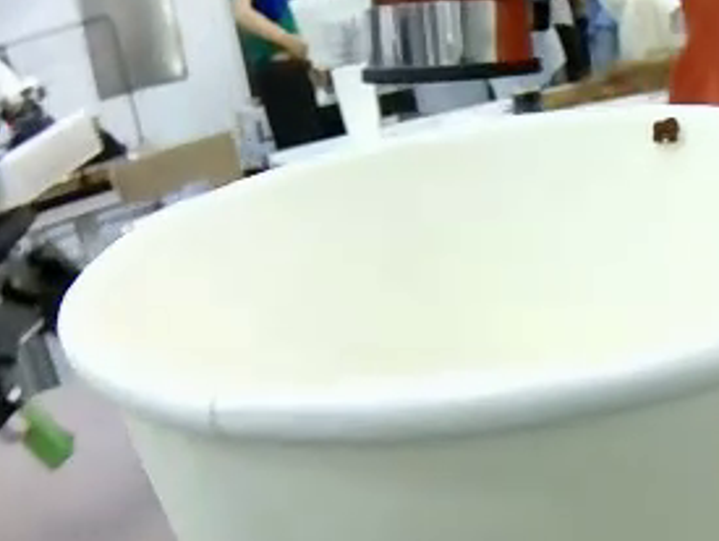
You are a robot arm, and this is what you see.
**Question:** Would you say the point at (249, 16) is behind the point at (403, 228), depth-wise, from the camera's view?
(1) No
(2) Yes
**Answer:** 2

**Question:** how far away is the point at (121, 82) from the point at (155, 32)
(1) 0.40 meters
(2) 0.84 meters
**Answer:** 1

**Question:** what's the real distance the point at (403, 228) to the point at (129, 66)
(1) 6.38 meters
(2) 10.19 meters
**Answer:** 1

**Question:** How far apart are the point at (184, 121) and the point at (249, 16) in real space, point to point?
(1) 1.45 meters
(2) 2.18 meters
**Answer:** 2

